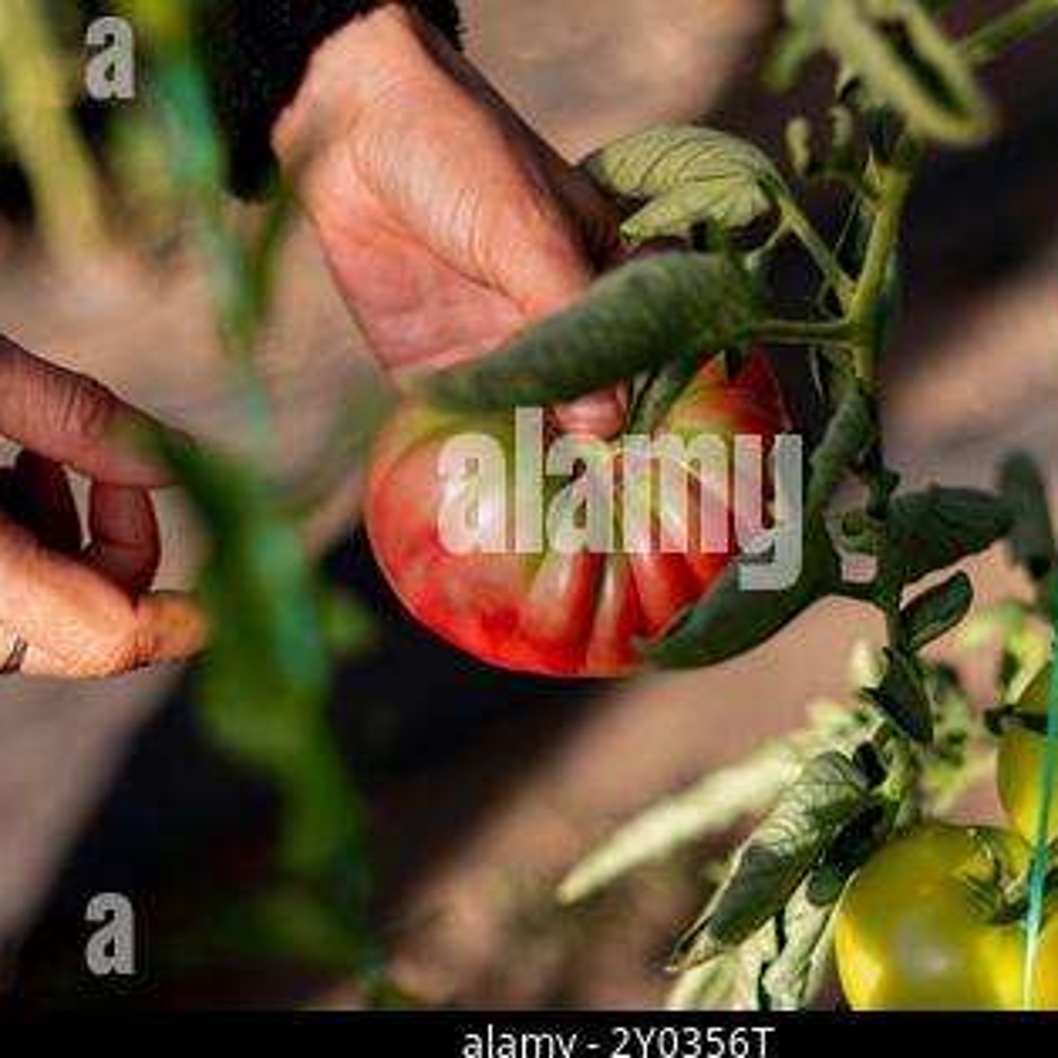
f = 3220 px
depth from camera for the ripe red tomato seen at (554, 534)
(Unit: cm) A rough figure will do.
97 cm
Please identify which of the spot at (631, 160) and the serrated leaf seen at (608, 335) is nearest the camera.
The serrated leaf seen at (608, 335)
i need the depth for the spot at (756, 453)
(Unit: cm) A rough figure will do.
93 cm
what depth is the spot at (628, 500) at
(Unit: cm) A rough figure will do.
95 cm
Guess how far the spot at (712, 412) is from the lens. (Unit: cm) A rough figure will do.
94 cm
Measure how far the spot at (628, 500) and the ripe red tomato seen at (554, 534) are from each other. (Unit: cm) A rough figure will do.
3 cm
